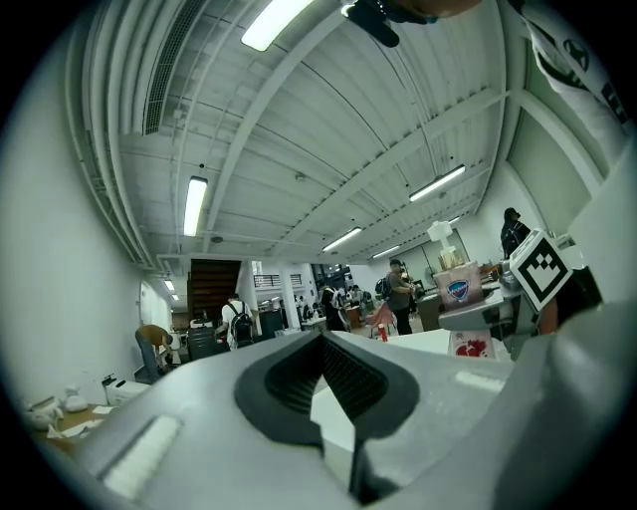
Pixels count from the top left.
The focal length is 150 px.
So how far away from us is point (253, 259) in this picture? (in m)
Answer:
roughly 3.49 m
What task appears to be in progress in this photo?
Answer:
Handling a small white object
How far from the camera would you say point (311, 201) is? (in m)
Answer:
roughly 2.43 m
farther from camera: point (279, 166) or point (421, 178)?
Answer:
point (421, 178)
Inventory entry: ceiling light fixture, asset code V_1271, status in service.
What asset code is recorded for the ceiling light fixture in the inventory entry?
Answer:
The recorded asset code is V_1271.
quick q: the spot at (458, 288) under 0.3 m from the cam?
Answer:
yes
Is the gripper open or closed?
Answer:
The gripper's jaws appear to be mostly closed, with a white object between them.
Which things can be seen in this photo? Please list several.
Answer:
Ceiling lights, people, chairs, a staircase, a patterned marker
